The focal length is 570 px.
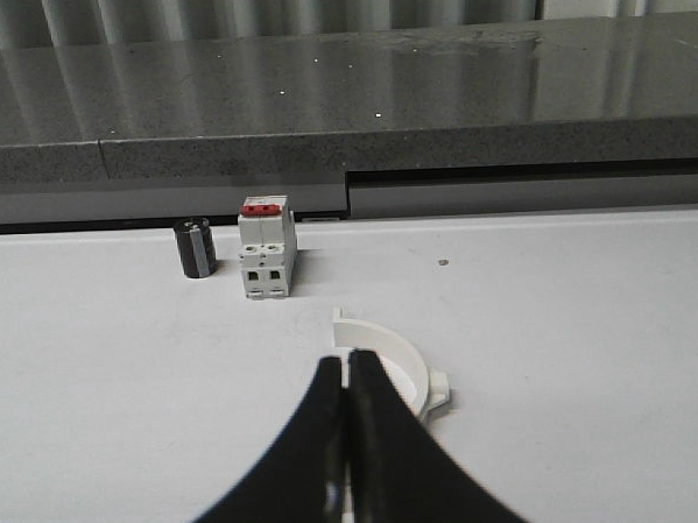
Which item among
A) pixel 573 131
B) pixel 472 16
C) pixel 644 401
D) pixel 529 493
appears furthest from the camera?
pixel 472 16

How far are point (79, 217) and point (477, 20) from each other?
0.74m

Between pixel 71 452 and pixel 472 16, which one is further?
pixel 472 16

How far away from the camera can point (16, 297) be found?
490mm

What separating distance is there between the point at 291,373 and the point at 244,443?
0.205 feet

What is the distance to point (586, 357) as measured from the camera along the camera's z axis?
0.38 metres

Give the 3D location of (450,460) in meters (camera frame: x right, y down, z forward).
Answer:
(0.013, 0.026, 0.077)

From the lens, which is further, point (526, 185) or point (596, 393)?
point (526, 185)

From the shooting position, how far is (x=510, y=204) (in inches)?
22.37

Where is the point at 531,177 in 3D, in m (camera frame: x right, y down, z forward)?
(0.176, -0.081, 0.555)

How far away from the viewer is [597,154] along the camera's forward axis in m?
0.52

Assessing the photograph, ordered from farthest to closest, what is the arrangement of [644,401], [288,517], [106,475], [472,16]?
[472,16], [644,401], [106,475], [288,517]

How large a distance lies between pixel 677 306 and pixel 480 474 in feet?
0.72

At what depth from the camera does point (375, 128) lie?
522mm

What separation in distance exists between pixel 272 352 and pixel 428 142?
0.792ft

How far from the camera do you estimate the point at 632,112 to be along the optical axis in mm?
520

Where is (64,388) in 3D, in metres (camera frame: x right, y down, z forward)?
(-0.190, 0.084, 0.388)

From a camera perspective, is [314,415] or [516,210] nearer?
[314,415]

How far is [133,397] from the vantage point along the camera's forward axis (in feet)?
1.24

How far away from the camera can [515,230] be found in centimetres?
53.9

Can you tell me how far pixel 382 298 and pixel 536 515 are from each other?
0.670 ft

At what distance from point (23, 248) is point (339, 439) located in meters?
0.58

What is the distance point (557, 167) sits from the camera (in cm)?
55.3
